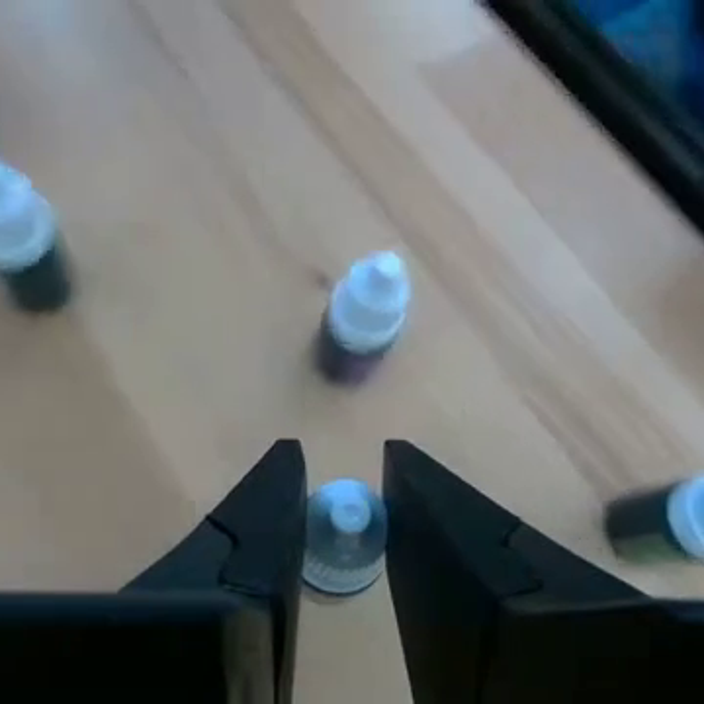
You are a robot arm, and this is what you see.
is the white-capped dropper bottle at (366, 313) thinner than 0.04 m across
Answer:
yes
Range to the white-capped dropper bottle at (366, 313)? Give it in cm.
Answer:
The depth is 13.9 cm.
